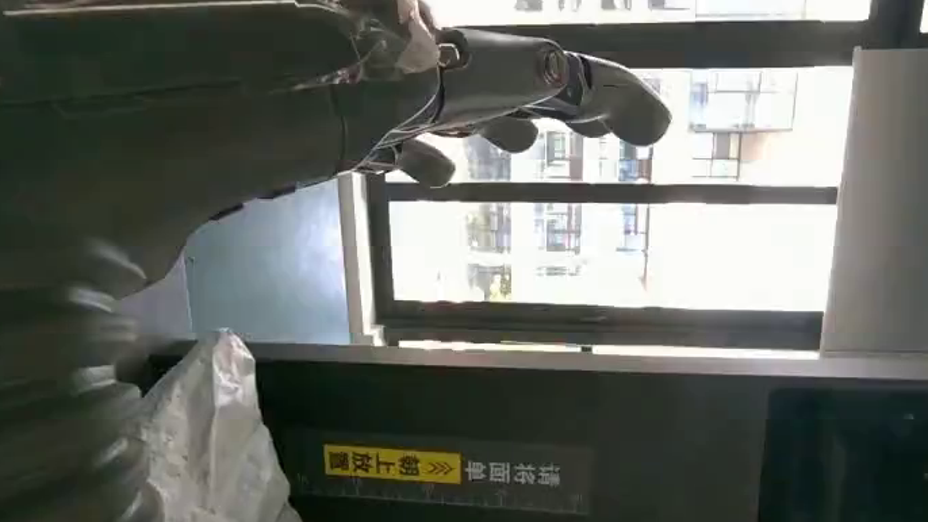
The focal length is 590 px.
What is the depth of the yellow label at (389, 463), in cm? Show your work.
Real size ≈ 8.6 cm
Edges: (325, 459), (460, 469)
Size in the image = √((460 − 325)² + (469 − 459)²) = 135 px
Depth = focal length × real size / size in the image = 590 × 8.6 / 135 = 37.6 cm
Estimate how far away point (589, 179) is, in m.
2.20
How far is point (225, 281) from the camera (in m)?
0.44
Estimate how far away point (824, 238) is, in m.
2.13
